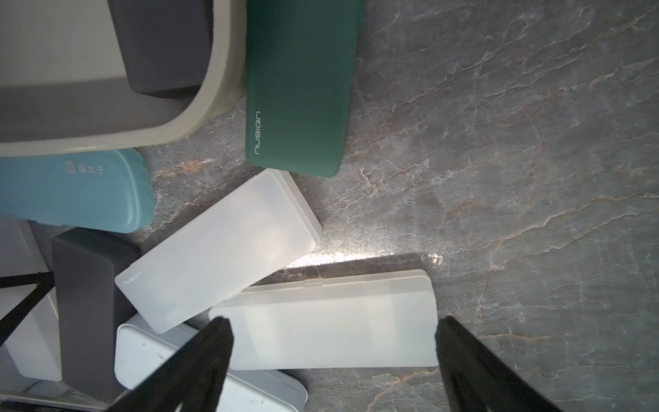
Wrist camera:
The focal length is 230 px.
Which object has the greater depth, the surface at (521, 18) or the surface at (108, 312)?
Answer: The surface at (108, 312)
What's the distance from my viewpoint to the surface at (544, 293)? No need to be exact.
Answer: Approx. 18 cm
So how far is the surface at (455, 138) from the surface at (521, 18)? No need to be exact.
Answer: Approx. 7 cm
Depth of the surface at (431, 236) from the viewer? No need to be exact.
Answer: Approx. 19 cm
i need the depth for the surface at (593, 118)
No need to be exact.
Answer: Approx. 15 cm
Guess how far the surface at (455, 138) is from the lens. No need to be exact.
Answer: Approx. 16 cm
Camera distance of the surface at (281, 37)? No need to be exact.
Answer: Approx. 14 cm
